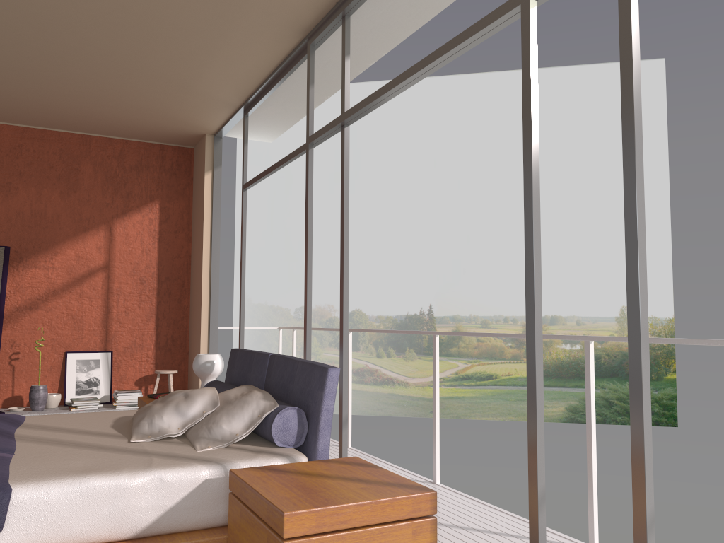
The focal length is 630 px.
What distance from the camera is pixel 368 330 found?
16.7 feet

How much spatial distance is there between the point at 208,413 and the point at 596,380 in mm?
20692

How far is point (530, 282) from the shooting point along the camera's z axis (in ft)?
7.58

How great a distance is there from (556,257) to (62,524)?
21490 mm

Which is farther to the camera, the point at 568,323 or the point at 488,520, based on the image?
the point at 568,323

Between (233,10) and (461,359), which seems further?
(461,359)

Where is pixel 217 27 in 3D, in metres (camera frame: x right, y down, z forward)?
(-0.99, -1.68, 4.31)

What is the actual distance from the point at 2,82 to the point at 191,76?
165 centimetres

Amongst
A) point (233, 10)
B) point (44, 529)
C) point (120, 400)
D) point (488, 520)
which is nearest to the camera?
point (44, 529)

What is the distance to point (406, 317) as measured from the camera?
23.2 m

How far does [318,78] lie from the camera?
5.21 meters

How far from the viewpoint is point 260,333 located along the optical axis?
79.9 ft

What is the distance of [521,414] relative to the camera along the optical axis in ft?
72.3

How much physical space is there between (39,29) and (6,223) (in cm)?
271

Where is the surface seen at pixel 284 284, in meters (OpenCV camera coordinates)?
(-3.00, 0.51, 24.31)

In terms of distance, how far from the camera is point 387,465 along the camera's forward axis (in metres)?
4.69

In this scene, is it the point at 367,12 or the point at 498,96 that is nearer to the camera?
the point at 367,12

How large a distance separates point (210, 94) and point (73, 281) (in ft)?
8.52

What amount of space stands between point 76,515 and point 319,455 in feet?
3.33

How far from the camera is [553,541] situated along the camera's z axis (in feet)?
10.1

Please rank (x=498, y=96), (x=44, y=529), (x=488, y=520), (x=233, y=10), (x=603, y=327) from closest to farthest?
(x=44, y=529), (x=488, y=520), (x=233, y=10), (x=603, y=327), (x=498, y=96)

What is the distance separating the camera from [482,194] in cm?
2291

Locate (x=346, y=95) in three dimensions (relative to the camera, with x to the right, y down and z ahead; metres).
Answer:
(-0.10, -1.11, 3.94)
